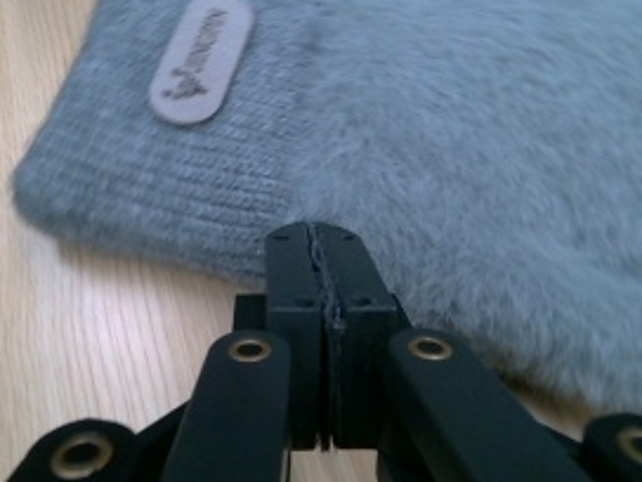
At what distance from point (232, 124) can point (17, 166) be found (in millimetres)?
56

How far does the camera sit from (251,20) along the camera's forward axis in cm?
14.2

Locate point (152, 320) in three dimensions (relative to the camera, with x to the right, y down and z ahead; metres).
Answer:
(-0.037, 0.017, 0.110)

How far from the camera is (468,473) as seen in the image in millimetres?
52

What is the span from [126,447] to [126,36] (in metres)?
0.121

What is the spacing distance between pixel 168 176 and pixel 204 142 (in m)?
0.013

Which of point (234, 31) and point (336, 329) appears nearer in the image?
point (336, 329)

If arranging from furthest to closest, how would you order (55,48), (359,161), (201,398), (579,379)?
(55,48), (359,161), (579,379), (201,398)

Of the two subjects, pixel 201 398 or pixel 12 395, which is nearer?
pixel 201 398

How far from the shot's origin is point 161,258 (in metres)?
0.115

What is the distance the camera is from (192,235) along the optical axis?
107 millimetres

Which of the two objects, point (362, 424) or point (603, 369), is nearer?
point (362, 424)

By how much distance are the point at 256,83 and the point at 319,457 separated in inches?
3.60

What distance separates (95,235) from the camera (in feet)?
0.395

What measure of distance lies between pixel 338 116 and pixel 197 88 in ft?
0.121

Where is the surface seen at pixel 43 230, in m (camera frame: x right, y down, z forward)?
(-0.069, -0.003, 0.121)

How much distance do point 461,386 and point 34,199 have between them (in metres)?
0.107

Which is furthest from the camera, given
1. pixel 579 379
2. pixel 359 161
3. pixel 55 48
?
pixel 55 48

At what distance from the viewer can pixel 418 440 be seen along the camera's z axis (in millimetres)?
62

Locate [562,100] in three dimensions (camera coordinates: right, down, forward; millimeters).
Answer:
(67, -39, 150)

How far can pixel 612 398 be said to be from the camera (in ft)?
0.332

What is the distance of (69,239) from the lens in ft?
0.399

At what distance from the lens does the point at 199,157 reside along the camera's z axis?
13.0 centimetres
